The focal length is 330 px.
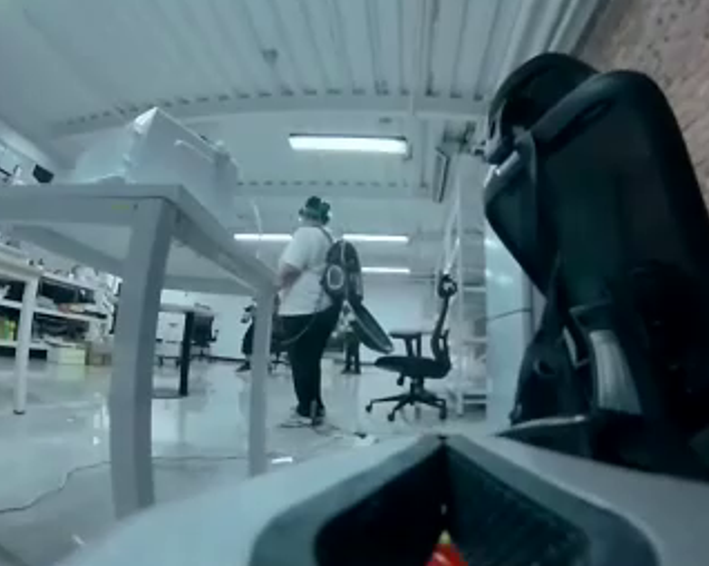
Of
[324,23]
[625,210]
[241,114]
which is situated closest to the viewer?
[625,210]

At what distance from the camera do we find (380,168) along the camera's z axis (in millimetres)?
4123

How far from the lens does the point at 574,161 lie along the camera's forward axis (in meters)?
0.419

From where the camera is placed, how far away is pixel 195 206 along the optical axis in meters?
0.605

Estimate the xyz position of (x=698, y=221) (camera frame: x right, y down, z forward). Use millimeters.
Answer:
(432, -78, 285)

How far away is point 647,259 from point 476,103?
2987 mm

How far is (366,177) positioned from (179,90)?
241.2 centimetres

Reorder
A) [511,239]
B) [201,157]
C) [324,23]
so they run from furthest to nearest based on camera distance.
[324,23], [201,157], [511,239]

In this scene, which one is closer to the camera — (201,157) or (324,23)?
(201,157)

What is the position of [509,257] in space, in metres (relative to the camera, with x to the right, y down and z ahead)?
(0.670, -0.112, 1.353)

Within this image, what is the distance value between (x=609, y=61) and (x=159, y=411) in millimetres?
3355

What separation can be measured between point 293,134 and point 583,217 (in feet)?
10.661

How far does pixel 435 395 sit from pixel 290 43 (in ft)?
10.159

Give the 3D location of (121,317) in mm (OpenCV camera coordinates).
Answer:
(-367, 55, 501)

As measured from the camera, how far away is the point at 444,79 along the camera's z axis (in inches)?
103.16

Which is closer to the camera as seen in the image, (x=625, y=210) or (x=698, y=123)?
(x=625, y=210)

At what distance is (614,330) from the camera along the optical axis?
438 millimetres

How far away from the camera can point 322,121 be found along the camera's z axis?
329.8 cm

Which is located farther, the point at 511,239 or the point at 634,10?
the point at 634,10

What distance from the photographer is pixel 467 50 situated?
225.5 centimetres

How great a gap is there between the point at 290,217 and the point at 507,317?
404.3 centimetres

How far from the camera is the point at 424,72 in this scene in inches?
101.61

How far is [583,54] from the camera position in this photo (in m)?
1.512
